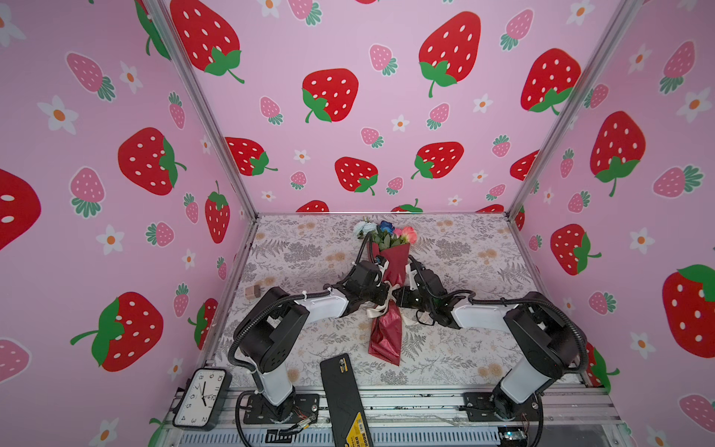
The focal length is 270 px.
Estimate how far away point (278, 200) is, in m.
1.231
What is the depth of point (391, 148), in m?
1.035
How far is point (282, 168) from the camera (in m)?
1.105
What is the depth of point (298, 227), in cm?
120.1
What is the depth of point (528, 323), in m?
0.484
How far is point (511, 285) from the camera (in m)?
1.009
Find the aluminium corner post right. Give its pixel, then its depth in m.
(514, 209), 1.242 m
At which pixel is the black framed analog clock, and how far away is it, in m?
(205, 389), 0.763 m
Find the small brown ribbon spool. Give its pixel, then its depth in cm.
(256, 289), 98.8 cm
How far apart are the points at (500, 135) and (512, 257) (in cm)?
47.6
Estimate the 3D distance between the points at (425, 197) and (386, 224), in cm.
24.7
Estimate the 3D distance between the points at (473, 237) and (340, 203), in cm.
60.5
